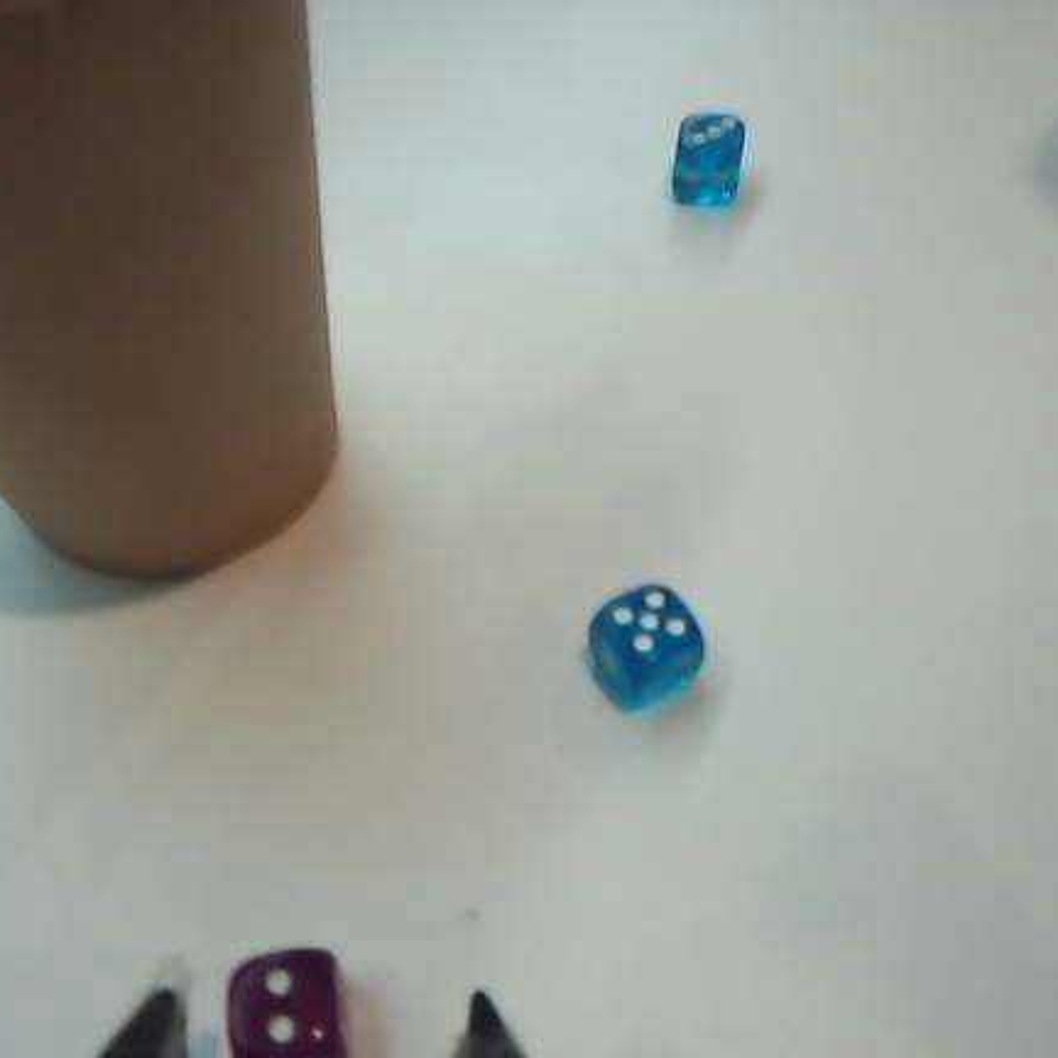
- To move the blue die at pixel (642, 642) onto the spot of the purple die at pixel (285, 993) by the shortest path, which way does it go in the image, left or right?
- left
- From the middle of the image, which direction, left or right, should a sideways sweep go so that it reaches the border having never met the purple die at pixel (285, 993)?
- right
